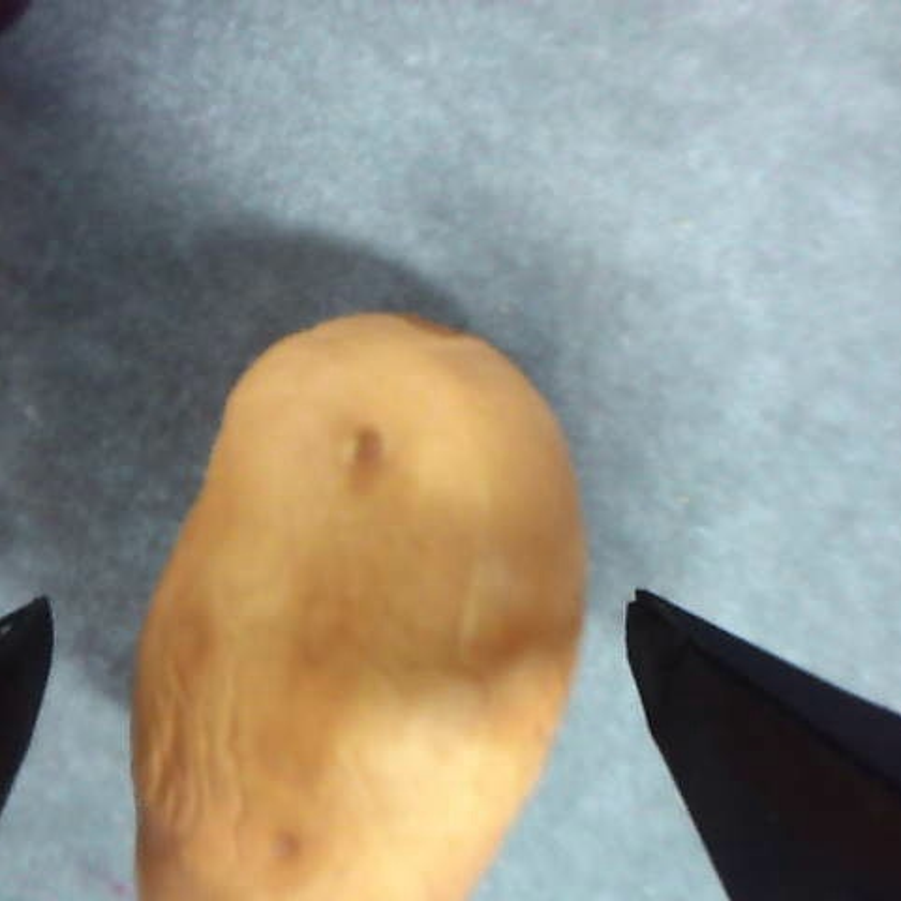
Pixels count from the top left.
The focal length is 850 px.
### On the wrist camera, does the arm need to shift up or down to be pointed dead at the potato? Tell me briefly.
Up, as the camera sees it.

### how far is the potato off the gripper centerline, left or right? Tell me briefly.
Close to 0.3 cm to the right.

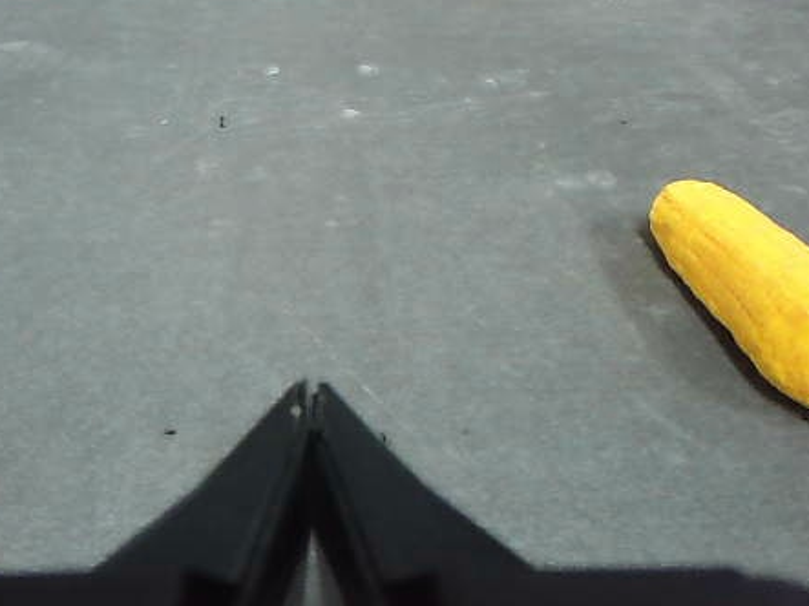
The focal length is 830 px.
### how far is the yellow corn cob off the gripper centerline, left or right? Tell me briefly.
Close to 16.2 cm to the right.

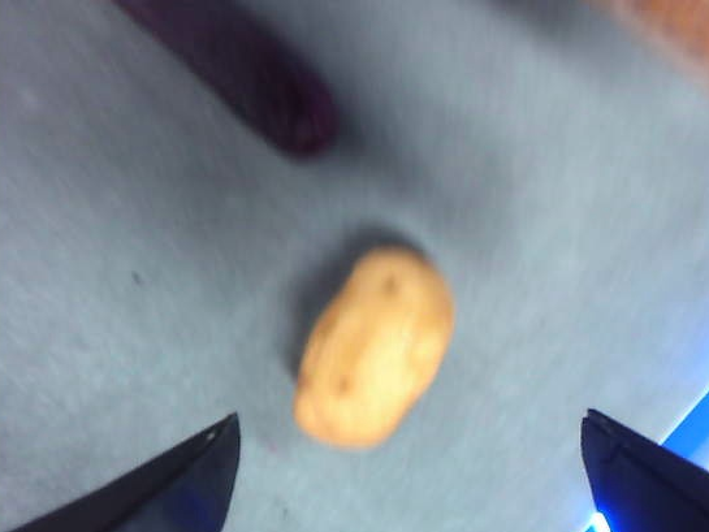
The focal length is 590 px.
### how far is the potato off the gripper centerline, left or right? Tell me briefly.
Close to 1.6 cm to the left.

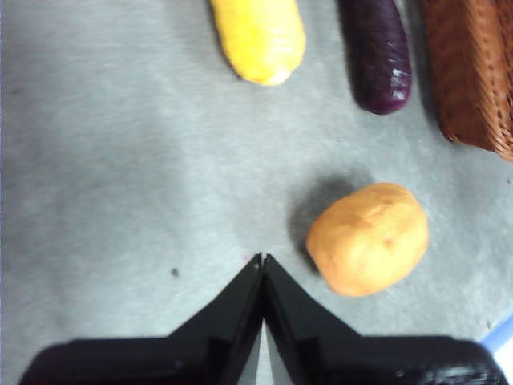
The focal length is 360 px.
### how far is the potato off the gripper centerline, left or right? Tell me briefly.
Close to 5.9 cm to the right.

